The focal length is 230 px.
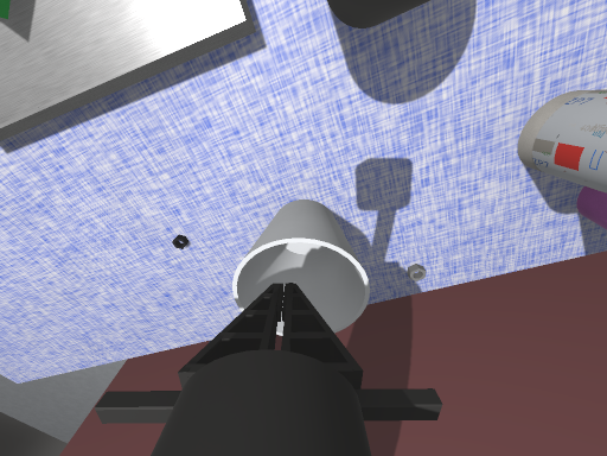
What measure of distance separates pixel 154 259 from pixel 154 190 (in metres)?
0.087

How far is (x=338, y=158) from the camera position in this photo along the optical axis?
0.641 ft

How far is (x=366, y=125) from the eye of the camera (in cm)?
18.2

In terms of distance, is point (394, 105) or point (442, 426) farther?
point (442, 426)

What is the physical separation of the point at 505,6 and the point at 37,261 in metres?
0.488

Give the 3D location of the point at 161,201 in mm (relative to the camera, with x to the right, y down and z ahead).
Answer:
(-137, -26, 222)

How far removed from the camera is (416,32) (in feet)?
0.501

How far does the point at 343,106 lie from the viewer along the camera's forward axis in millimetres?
176

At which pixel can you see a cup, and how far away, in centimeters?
[306, 264], 23.1 centimeters

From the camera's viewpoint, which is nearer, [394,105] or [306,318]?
[306,318]

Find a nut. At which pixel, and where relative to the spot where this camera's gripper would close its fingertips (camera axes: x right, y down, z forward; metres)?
[179,244], offset (-0.120, -0.021, 0.100)

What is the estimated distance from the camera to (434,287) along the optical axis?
0.264m

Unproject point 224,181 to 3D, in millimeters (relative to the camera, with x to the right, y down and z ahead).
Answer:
(-72, -43, 209)

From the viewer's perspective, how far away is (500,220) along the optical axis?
0.718ft

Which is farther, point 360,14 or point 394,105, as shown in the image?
point 394,105

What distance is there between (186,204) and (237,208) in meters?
0.050

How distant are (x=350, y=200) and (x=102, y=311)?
354 millimetres

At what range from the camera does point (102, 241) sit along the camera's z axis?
0.815ft

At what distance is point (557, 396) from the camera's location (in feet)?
0.888
